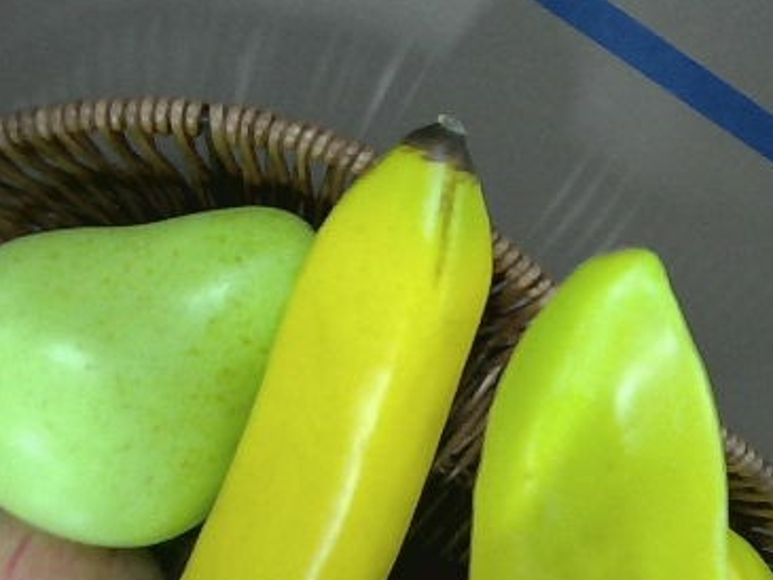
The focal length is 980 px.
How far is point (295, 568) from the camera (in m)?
0.19
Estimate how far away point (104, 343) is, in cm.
19.8
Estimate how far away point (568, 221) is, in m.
0.26
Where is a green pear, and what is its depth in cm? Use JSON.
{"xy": [90, 360], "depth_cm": 19.6}
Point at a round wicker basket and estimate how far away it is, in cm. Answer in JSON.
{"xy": [109, 159], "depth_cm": 22.6}
